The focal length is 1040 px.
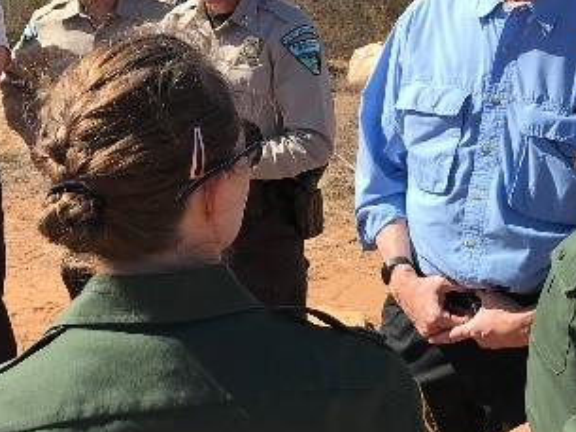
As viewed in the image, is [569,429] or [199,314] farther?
[569,429]

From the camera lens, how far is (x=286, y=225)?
341cm

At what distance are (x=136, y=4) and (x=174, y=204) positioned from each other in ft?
9.39

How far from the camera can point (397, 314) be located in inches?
110

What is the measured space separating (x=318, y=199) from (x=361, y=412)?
89.2 inches

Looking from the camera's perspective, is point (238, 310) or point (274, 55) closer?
point (238, 310)

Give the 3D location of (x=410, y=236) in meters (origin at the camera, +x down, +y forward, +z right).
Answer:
(0.05, 2.65, 0.30)

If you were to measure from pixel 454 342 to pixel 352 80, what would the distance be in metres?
7.54

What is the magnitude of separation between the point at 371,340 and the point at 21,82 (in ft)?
9.45

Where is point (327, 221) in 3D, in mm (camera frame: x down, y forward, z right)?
(33, 6819, 246)

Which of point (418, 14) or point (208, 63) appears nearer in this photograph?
point (208, 63)

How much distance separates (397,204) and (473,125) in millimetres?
335

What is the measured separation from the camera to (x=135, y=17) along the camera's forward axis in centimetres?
384

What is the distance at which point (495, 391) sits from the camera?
8.46ft

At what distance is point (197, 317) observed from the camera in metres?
1.18

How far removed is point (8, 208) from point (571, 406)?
592 cm

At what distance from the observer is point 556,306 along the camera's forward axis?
1.80 m

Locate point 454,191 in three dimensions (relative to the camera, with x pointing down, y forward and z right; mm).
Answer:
(-60, 2511, 383)

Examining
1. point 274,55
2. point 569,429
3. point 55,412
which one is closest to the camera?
point 55,412

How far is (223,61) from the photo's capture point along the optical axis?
3289 millimetres

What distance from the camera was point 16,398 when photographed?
1.11m

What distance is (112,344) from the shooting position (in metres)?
1.14

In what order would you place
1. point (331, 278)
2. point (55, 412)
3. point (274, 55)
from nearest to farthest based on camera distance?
1. point (55, 412)
2. point (274, 55)
3. point (331, 278)
